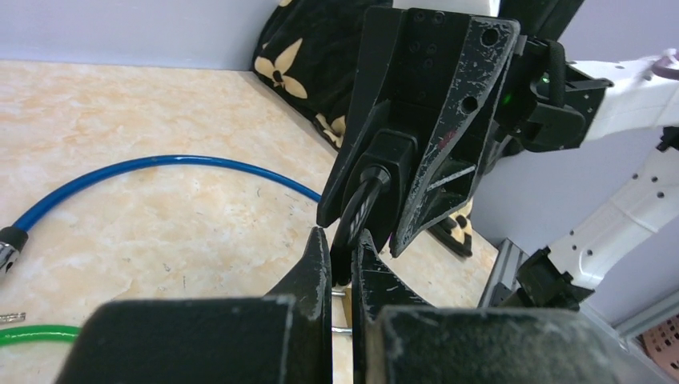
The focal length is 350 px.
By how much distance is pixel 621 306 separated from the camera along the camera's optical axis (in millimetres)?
737

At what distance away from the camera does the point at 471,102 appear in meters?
0.17

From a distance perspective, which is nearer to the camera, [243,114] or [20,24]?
[20,24]

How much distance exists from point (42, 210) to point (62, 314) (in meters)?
0.11

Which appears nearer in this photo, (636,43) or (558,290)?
(558,290)

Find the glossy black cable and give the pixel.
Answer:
(362, 204)

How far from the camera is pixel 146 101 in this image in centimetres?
54.8

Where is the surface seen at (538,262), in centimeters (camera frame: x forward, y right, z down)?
(50.8, 28.6, 10.5)

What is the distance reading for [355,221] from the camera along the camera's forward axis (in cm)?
13.1

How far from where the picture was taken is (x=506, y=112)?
0.905 ft

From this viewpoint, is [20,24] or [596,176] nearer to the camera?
[20,24]

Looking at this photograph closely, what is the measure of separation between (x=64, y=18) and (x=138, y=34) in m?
0.11

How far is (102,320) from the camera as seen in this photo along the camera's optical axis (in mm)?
34

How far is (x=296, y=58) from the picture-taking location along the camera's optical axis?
72.3cm

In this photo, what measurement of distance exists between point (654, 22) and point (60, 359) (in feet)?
3.07

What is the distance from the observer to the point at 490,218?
843 millimetres

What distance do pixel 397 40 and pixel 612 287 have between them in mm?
828

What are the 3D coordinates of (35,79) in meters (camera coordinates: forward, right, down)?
(0.465, -0.421, -0.153)
